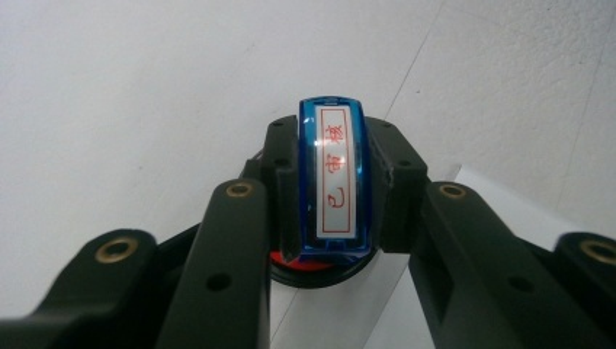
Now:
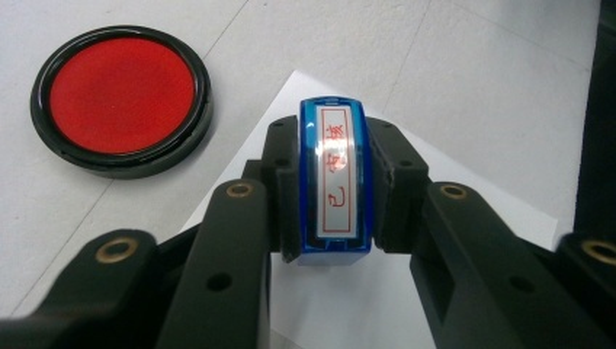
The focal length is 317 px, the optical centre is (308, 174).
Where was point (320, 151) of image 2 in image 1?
moved
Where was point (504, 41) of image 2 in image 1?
out of view
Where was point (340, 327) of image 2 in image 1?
out of view
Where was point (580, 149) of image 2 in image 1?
out of view
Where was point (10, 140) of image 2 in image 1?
hidden
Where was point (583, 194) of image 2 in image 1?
out of view
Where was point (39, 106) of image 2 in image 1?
hidden
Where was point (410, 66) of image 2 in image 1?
[580, 152]
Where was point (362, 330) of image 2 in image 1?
out of view
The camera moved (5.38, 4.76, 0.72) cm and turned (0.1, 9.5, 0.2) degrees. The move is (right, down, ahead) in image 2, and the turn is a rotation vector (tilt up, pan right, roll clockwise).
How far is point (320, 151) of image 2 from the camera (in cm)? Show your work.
Match in image 1: it moved, so can't triangulate
Estimated depth: about 8.1 cm
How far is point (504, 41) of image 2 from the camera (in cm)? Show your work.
Match in image 1: out of view, so can't triangulate
Estimated depth: about 18.8 cm
